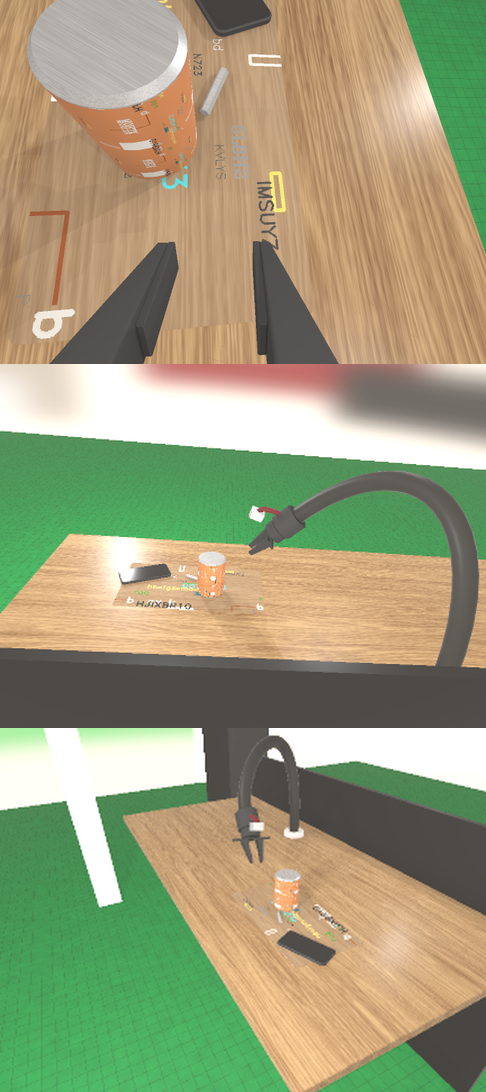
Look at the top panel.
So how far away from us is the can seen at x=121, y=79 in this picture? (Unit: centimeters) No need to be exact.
I'd estimate 12 cm.
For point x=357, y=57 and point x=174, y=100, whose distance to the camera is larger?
Point x=357, y=57 is deeper.
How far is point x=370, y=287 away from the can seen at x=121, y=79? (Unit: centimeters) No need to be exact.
Close to 23 cm.
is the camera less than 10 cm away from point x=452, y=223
no
